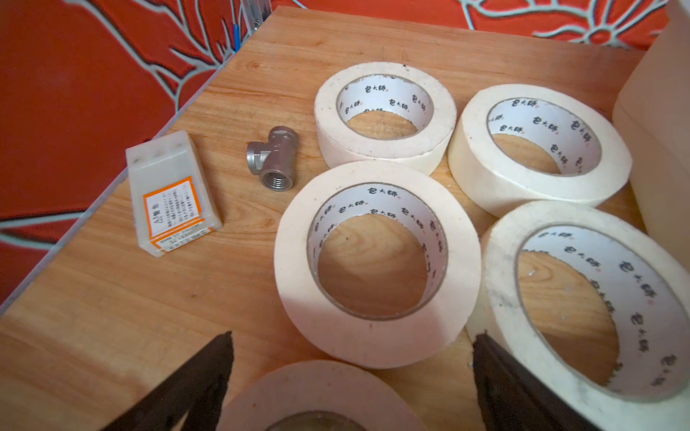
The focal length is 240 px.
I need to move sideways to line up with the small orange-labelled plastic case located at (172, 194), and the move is 13 centimetres left.
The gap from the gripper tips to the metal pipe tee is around 14 centimetres.
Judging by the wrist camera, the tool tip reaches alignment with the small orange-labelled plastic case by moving up.
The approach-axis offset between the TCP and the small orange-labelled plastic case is 10 centimetres.
